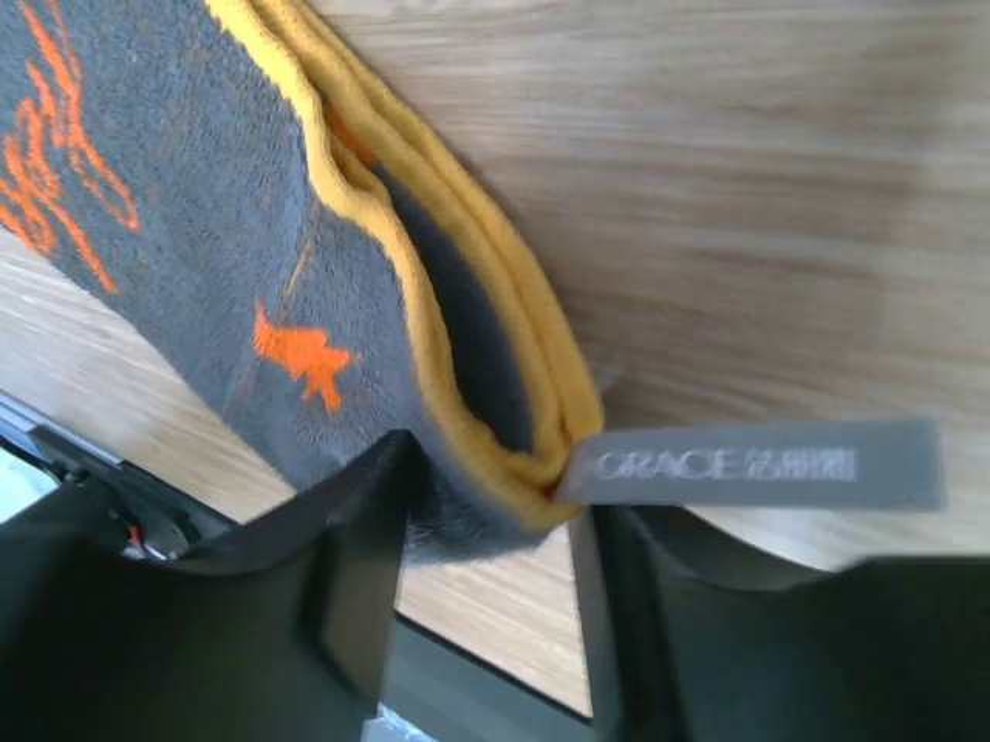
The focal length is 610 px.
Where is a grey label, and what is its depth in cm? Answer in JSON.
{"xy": [877, 464], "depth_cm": 7.5}
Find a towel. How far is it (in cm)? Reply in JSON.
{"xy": [211, 166], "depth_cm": 14.8}
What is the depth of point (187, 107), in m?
0.143
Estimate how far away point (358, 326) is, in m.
0.139
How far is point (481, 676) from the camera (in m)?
0.259
